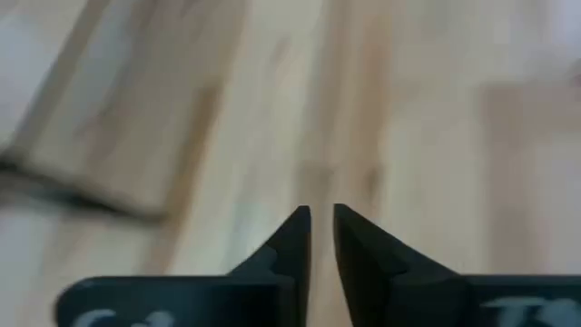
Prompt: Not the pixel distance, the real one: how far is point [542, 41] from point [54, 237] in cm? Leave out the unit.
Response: 53.5

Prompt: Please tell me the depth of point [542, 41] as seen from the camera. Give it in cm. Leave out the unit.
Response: 31.0

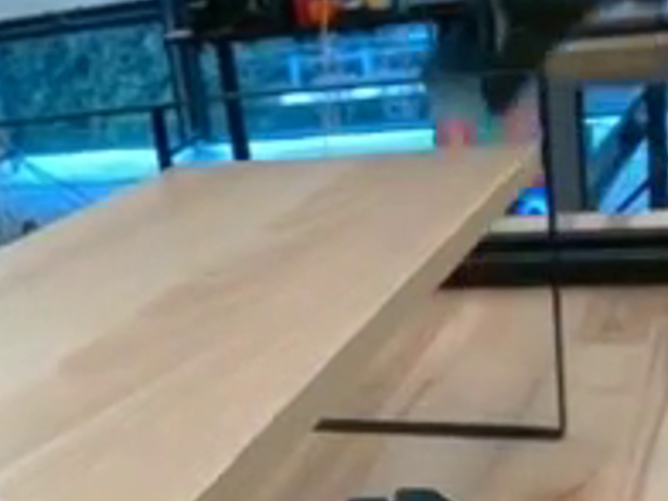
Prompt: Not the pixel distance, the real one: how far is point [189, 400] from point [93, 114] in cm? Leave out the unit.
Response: 452.2

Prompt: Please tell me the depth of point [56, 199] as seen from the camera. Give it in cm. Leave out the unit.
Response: 441.8

